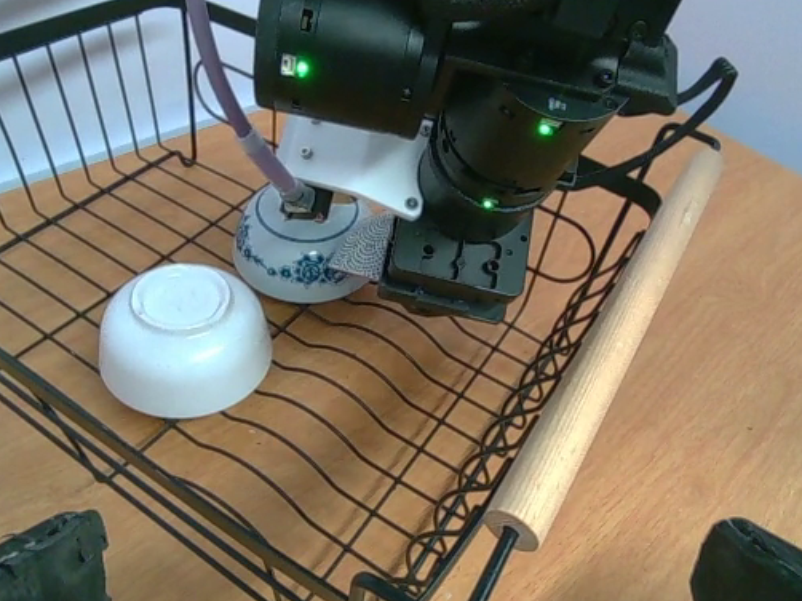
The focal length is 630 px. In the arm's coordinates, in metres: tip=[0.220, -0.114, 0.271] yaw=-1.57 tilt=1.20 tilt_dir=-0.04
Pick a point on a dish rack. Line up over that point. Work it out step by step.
Dish rack: at (334, 494)
Going straight down, the gripper lands: below the image
Error right in the image: about -0.014 m
Error up in the image: about 0.148 m
Image right, in the arm's axes = (cos(yaw), sin(yaw)) = (cos(-1.57), sin(-1.57)) = (0.001, -1.000)
Image up, in the arm's axes = (-sin(yaw), cos(yaw)) = (1.000, 0.001)
Move = error right * image right + error up * image up = -0.014 * (0.001, -1.000) + 0.148 * (1.000, 0.001) = (0.148, 0.014) m
Target = tip + move = (0.220, -0.114) + (0.148, 0.014) = (0.368, -0.100) m
Distance to move = sqrt(0.148^2 + 0.014^2) = 0.149 m
Already lined up (within 0.02 m)? 0.149 >= 0.02, so no
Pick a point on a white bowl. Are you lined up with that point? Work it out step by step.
White bowl: at (186, 349)
Going straight down, the gripper lands: below the image
Error right in the image: about -0.109 m
Error up in the image: about 0.202 m
Image right, in the arm's axes = (cos(yaw), sin(yaw)) = (cos(-1.57), sin(-1.57)) = (0.001, -1.000)
Image up, in the arm's axes = (-sin(yaw), cos(yaw)) = (1.000, 0.001)
Move = error right * image right + error up * image up = -0.109 * (0.001, -1.000) + 0.202 * (1.000, 0.001) = (0.202, 0.109) m
Target = tip + move = (0.220, -0.114) + (0.202, 0.109) = (0.422, -0.005) m
Distance to move = sqrt(0.202^2 + 0.109^2) = 0.230 m
Lined up (within 0.02 m)? 0.230 >= 0.02, so no
